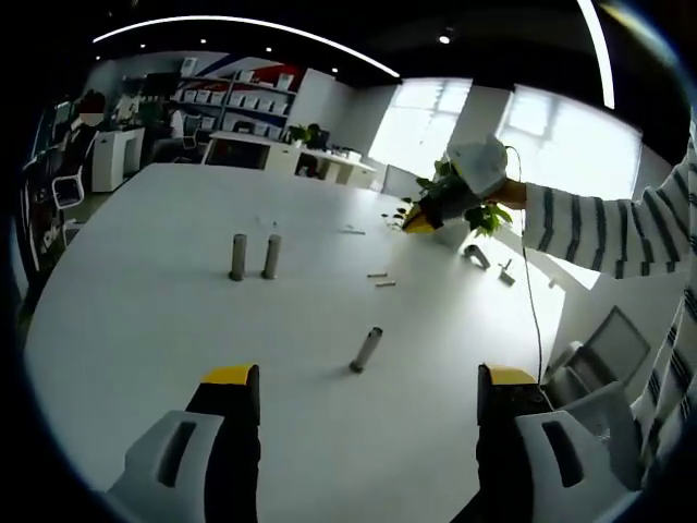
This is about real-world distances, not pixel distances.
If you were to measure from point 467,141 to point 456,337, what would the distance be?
2822 mm

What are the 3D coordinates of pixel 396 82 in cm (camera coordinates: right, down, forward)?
(62.4, -356.7, 339.4)

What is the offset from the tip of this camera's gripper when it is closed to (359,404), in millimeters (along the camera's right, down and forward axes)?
(-8, 84, 93)

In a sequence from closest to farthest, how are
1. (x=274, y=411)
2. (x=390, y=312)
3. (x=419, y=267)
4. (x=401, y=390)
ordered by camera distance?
(x=274, y=411), (x=401, y=390), (x=390, y=312), (x=419, y=267)

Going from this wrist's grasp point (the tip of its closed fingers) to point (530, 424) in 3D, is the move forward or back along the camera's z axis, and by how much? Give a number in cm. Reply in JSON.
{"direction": "back", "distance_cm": 6.6}

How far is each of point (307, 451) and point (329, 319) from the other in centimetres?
18.0

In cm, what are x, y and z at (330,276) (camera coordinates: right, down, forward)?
(-5.9, 1.7, 39.7)

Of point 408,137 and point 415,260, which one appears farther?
point 408,137

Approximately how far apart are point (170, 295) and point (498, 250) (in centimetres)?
160.3

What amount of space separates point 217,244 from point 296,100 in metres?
5.092

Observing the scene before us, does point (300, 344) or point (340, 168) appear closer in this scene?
point (300, 344)

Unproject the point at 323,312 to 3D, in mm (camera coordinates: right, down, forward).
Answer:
(-56, 63, 313)

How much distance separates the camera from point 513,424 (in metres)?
0.054

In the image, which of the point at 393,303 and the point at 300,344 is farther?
the point at 393,303

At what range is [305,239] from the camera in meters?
0.481

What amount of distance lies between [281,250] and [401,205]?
3.211ft

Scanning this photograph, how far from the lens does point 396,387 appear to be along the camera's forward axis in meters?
0.243

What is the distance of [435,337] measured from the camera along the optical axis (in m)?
0.350

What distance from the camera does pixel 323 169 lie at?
3691 mm

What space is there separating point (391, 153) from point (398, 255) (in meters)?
3.583

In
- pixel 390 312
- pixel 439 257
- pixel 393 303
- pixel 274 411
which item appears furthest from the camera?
pixel 439 257

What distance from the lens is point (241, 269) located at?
11.50 inches

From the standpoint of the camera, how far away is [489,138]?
22.4cm

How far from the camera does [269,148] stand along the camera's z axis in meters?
2.396

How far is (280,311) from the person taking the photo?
28.2 centimetres

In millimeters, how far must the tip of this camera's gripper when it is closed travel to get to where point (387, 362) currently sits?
171

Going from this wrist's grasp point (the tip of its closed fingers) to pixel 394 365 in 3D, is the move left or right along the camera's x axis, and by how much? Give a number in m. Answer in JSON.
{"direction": "right", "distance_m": 0.034}
